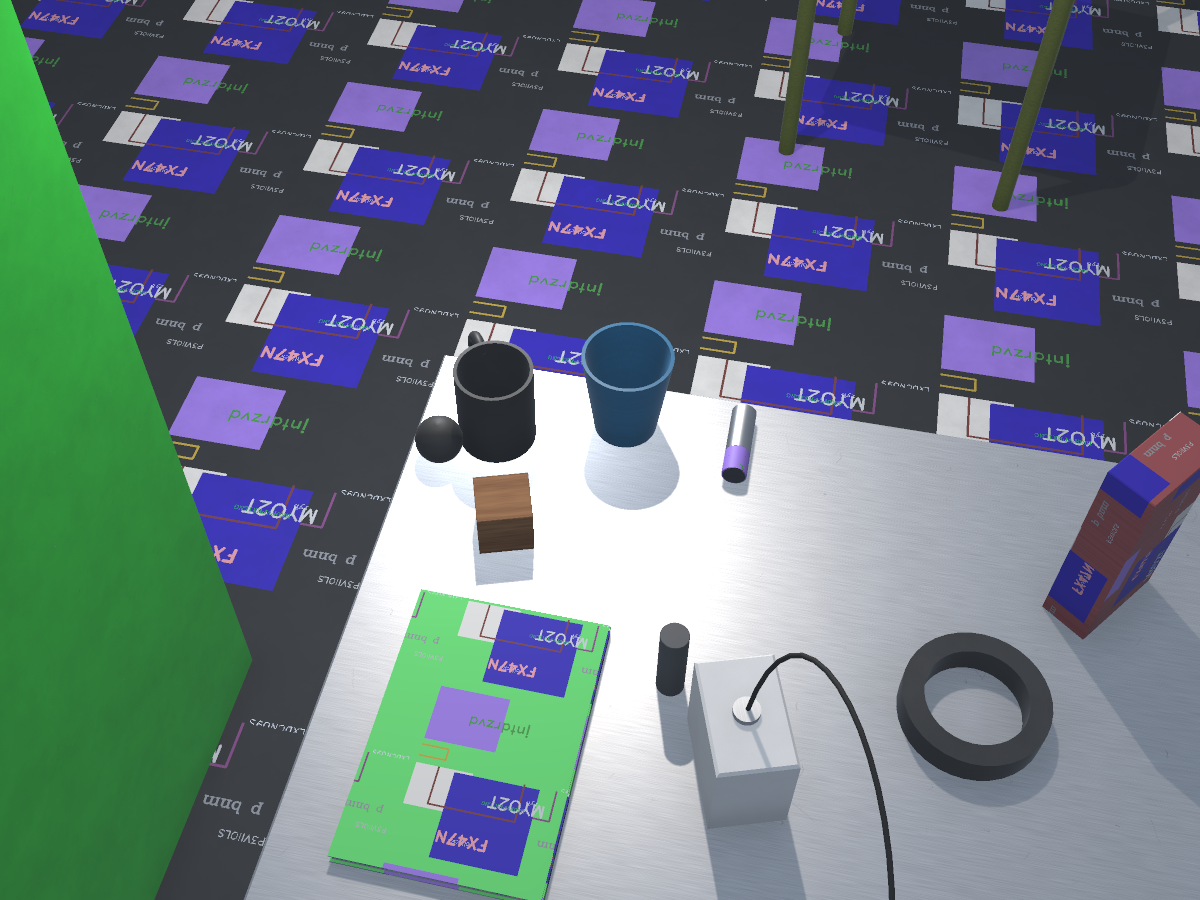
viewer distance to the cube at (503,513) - 1.080 m.
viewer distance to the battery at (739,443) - 1.156 m.
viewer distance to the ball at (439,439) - 1.136 m.
